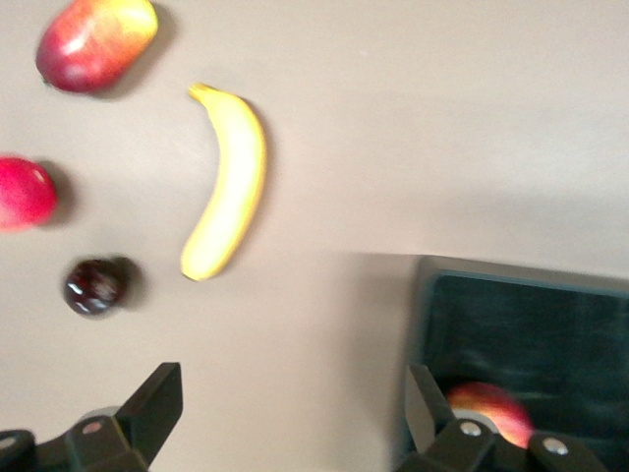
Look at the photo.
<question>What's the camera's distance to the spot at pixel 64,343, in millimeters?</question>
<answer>Approx. 438 mm.</answer>
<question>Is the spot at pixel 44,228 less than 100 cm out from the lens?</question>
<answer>Yes.</answer>
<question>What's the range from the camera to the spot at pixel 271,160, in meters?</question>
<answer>Approx. 0.377 m.</answer>
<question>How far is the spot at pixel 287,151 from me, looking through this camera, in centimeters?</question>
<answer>Approx. 37.3 cm.</answer>
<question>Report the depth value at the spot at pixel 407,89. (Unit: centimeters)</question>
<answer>Approx. 35.1 cm.</answer>
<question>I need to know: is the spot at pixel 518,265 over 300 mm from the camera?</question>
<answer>Yes.</answer>
